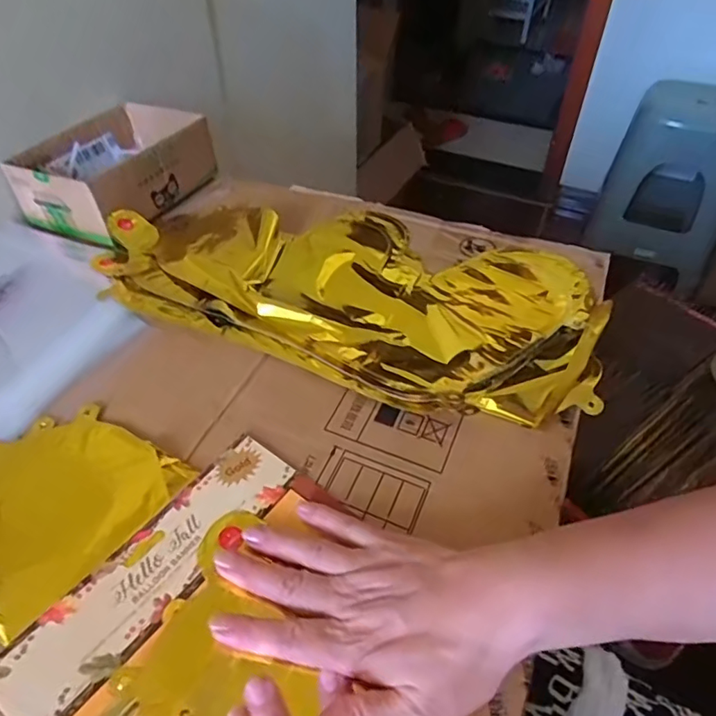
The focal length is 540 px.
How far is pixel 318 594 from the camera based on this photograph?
0.295 meters

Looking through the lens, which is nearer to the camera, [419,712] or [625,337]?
[419,712]

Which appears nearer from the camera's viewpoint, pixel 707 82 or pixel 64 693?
pixel 64 693

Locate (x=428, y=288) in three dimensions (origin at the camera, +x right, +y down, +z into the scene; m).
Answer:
(0.064, -0.063, 0.492)

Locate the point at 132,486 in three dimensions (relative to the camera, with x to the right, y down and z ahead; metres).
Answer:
(-0.149, 0.085, 0.356)

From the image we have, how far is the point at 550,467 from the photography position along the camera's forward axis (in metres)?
0.374

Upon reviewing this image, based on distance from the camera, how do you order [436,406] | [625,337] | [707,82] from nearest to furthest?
[436,406] < [625,337] < [707,82]

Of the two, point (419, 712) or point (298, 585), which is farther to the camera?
point (298, 585)

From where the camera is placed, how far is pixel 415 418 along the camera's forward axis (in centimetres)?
39.8

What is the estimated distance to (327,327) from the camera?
45.6 centimetres

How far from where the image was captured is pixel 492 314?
0.473m

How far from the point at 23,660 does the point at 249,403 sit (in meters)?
0.200

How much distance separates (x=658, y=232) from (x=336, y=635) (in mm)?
1914

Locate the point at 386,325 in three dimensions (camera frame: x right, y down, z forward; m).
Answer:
(0.025, -0.028, 0.470)

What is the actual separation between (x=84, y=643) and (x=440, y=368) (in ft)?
0.947

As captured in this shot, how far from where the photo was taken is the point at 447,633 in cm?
26.1

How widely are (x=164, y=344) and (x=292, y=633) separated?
268 mm

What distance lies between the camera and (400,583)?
286 millimetres

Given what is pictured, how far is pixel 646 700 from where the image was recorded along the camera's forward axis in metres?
0.449

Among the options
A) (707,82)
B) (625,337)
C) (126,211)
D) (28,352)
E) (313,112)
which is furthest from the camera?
(707,82)

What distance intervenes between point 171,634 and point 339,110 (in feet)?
4.317

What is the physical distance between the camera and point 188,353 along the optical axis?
45.0 centimetres

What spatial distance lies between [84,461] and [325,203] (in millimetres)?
393
